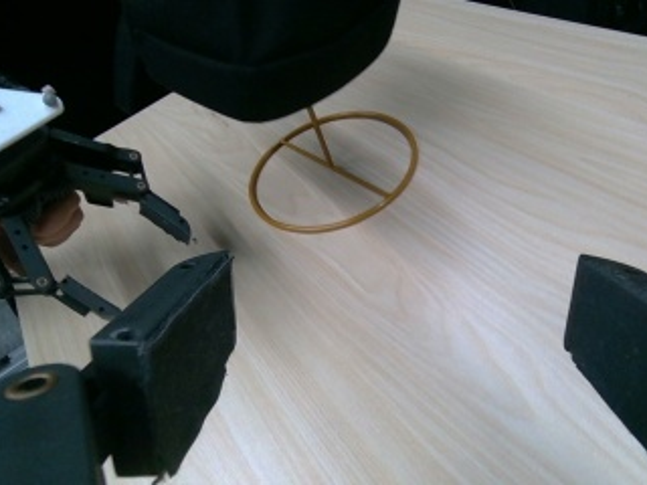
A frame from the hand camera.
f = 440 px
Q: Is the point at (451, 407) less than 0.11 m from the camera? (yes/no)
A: No.
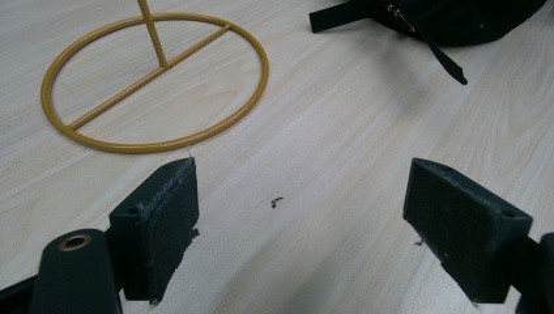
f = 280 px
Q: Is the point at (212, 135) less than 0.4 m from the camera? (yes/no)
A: Yes.
